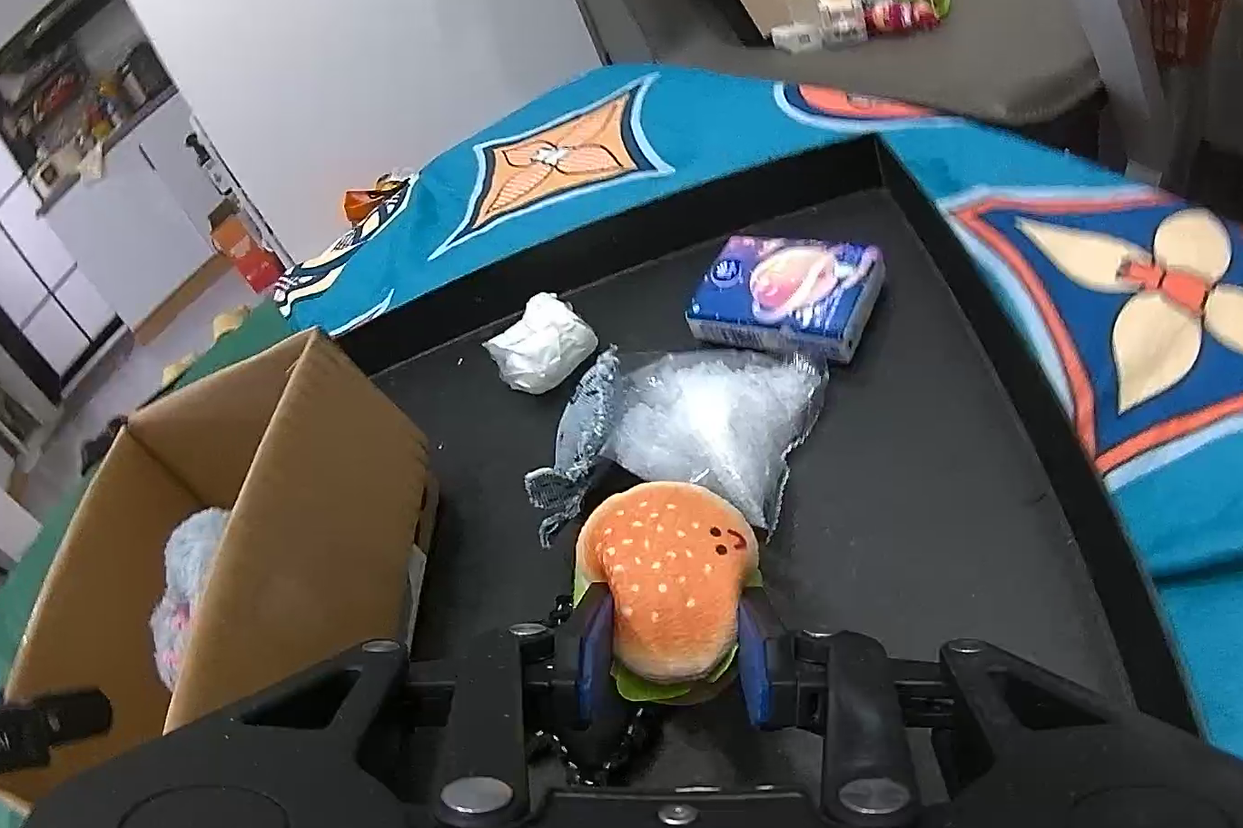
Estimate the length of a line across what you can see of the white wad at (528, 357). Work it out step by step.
Real size ≈ 4.4 cm
Edges: (503, 382), (575, 313)
Size in pixels = sqrt((575 - 503)^2 + (382 - 313)^2) = 100 px
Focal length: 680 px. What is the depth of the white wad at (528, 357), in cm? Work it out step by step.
Depth = focal length * real size / size in pixels = 680 * 4.4 / 100 = 29.9 cm
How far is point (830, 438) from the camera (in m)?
0.24
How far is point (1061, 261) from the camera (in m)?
0.25
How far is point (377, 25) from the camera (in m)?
1.22
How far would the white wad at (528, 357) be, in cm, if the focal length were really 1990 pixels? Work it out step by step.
Depth = focal length * real size / size in pixels = 1990 * 4.4 / 100 = 87.6 cm
